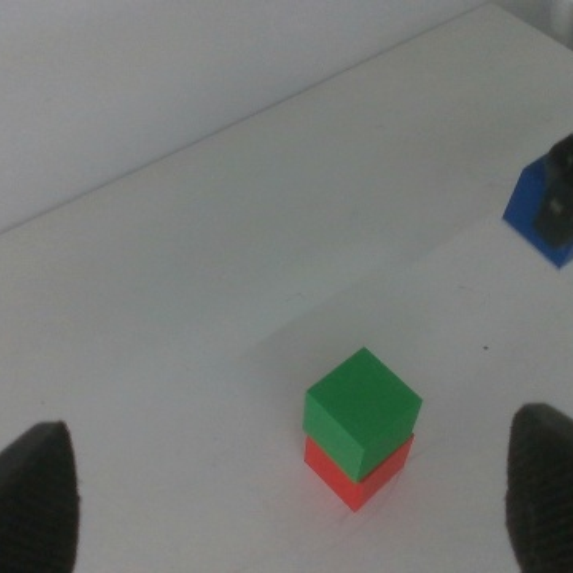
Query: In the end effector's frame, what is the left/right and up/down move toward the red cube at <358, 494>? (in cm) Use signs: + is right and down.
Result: (+4.9, +22.0)
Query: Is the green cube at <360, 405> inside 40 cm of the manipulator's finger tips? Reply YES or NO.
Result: YES
